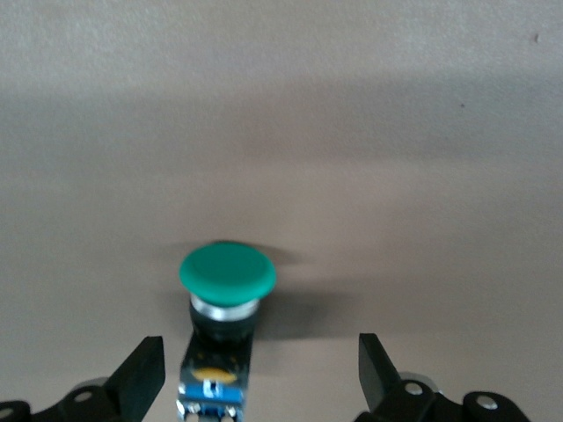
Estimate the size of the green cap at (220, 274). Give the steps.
Real size ≈ 3.8 cm
Opposite edges: (179, 274), (274, 274)
Size in pixels = 274 - 179 = 95 px
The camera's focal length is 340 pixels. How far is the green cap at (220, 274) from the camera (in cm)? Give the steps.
Depth = focal length · real size / size in pixels = 340 · 3.8 / 95 = 13.6 cm
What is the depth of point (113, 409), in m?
0.10
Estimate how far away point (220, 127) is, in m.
0.14
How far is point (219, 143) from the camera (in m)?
0.14
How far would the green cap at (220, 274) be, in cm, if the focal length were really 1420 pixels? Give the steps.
Depth = focal length · real size / size in pixels = 1420 · 3.8 / 95 = 56.8 cm
